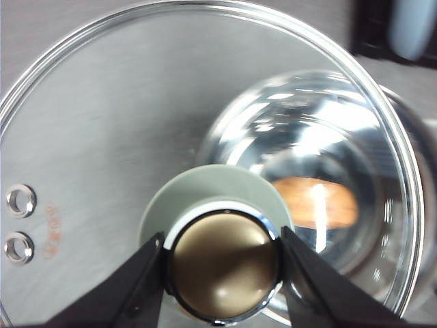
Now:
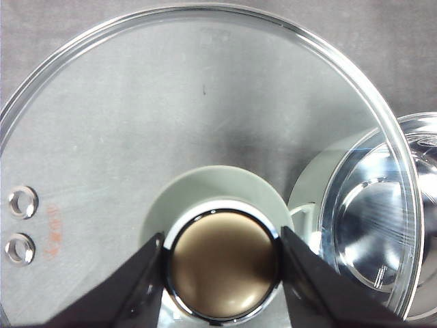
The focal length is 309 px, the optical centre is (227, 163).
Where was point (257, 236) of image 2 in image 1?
moved
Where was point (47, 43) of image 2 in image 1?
out of view
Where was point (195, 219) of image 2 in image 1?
moved
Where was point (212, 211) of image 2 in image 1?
moved
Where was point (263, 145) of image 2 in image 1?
[167, 150]
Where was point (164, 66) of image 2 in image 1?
[49, 104]
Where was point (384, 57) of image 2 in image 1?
[258, 34]
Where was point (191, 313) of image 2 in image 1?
moved
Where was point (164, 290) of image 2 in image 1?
moved
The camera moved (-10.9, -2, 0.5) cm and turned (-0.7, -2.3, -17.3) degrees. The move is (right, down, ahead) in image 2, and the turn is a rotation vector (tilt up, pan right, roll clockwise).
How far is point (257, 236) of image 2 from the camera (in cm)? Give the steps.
In image 1: it moved, so can't triangulate
Depth by eye ~ 11.3 cm
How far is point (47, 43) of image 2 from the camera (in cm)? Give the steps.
In image 1: out of view, so can't triangulate
Depth by eye ~ 44.9 cm
